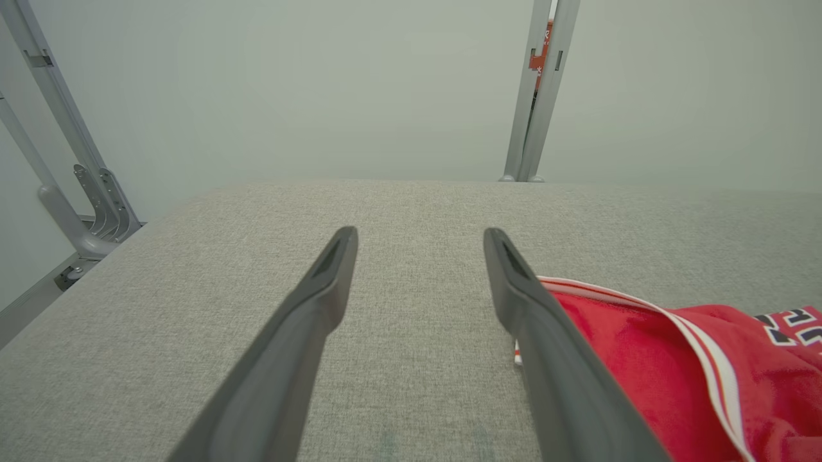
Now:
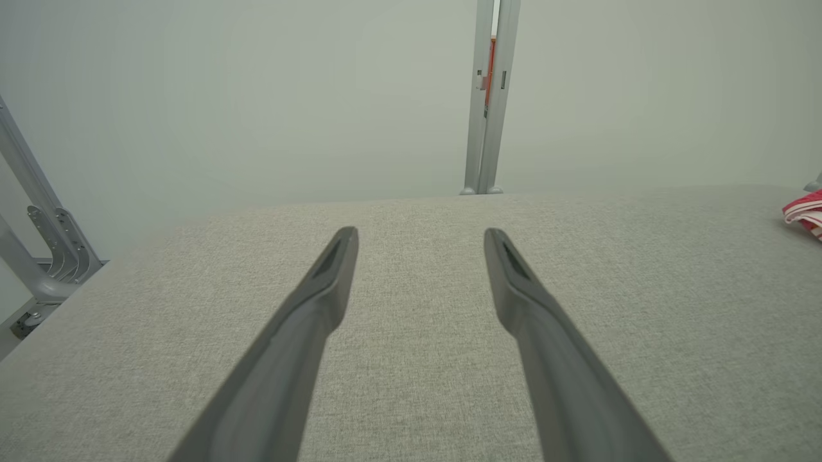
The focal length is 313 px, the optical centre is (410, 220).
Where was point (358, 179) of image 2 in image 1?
[394, 158]
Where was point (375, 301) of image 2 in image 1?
[419, 286]
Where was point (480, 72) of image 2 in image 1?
[534, 50]
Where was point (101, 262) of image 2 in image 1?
[140, 223]
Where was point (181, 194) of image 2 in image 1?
[218, 162]
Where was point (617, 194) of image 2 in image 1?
[683, 192]
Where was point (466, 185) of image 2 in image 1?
[506, 171]
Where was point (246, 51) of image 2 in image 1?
[291, 17]
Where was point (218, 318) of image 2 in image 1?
[254, 290]
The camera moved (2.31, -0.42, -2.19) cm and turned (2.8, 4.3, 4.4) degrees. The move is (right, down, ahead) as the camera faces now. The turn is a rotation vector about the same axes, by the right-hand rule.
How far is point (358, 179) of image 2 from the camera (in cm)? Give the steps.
Same point in image 1: (394, 158)
Lens distortion: small
Corrected for the turn = (394, 158) rotated by (-2.8, -4.3, -4.4) degrees = (366, 176)
Shift in x = 366 - 358 = 8 px, too small to triangulate
Estimated depth ~ 73.0 cm
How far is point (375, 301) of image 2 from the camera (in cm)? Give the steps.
Same point in image 1: (419, 286)
Lens distortion: small
Corrected for the turn = (419, 286) rotated by (-2.8, -4.3, -4.4) degrees = (401, 302)
Shift in x = 401 - 375 = 26 px
Pixels from centre = 401 - 410 = -9 px
Depth = (focal length * move right - pixels from centre * move ahead) / shift = (313 * 2.31 - (-9) * (-2.19)) / 26 = (723.03 - 19.71) / 26 = 703.32 / 26 = 27.1 cm
